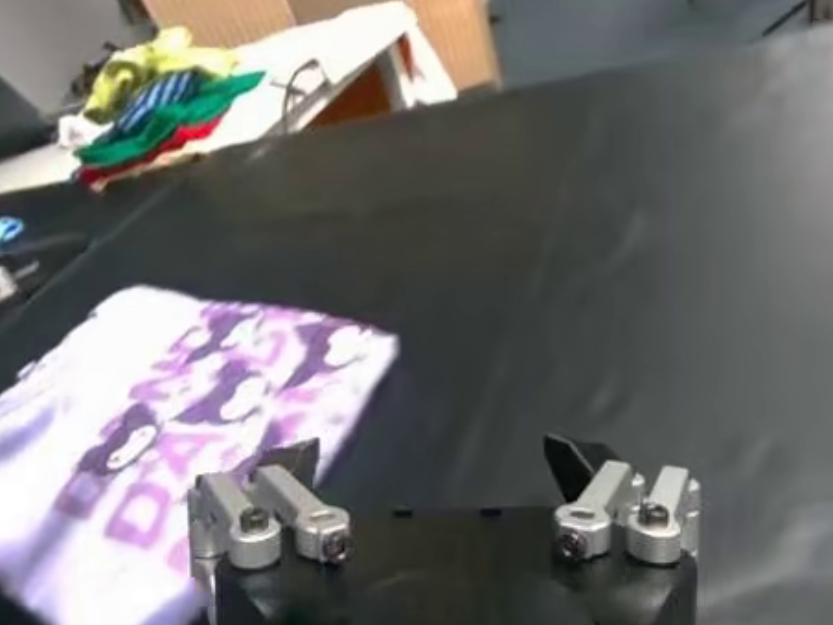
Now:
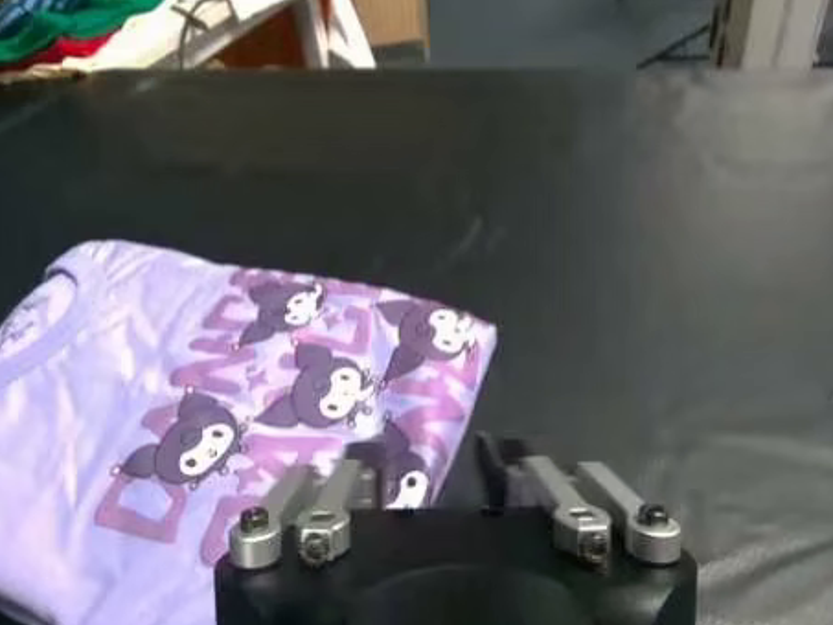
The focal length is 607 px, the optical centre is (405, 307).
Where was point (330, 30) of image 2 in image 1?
[412, 77]
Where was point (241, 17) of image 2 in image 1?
[334, 80]
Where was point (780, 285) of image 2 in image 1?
out of view
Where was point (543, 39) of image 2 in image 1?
[619, 53]
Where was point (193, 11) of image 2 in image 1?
[291, 82]
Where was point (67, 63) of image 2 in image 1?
[187, 147]
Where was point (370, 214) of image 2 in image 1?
[512, 228]
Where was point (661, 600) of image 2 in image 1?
on the gripper
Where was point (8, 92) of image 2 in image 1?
[139, 183]
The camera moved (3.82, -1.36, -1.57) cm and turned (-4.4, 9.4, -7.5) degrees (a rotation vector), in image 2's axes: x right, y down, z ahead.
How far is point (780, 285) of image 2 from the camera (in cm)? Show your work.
In image 1: out of view, so can't triangulate
Depth by eye ≈ 31.5 cm
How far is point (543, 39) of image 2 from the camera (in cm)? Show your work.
In image 1: (619, 53)
Lens distortion: small
Corrected for the turn = (619, 53) rotated by (4.4, -9.4, 7.5) degrees = (551, 34)
Shift in x = 551 - 543 = 8 px, too small to triangulate
Depth by eye ≈ 276.7 cm
